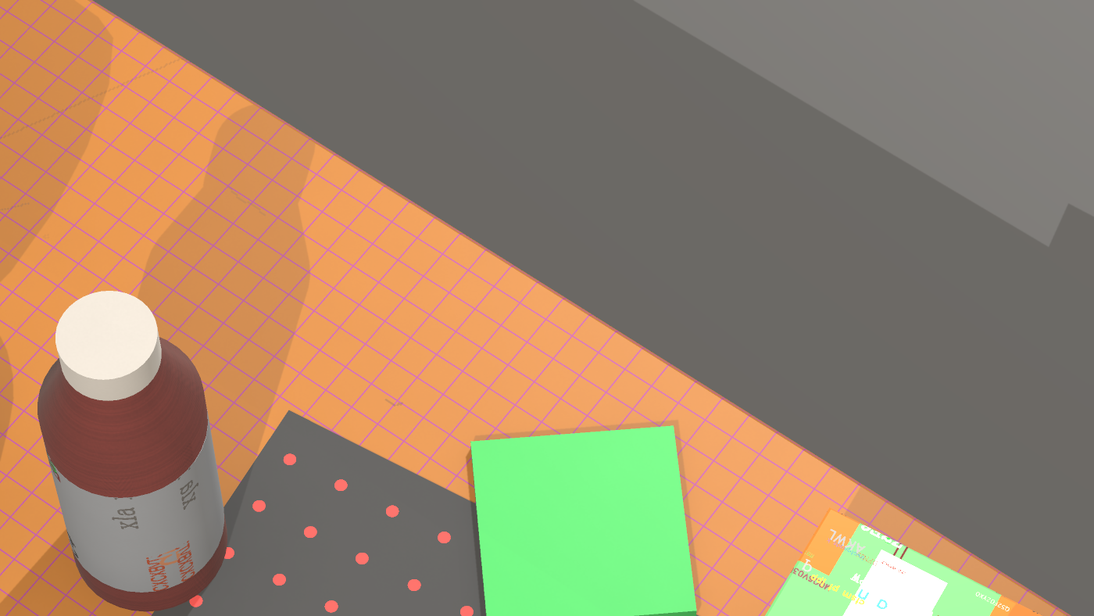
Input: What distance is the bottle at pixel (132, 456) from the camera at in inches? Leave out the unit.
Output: 40.1
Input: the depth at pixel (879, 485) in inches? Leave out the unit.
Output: 68.8
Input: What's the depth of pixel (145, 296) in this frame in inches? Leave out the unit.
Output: 45.9
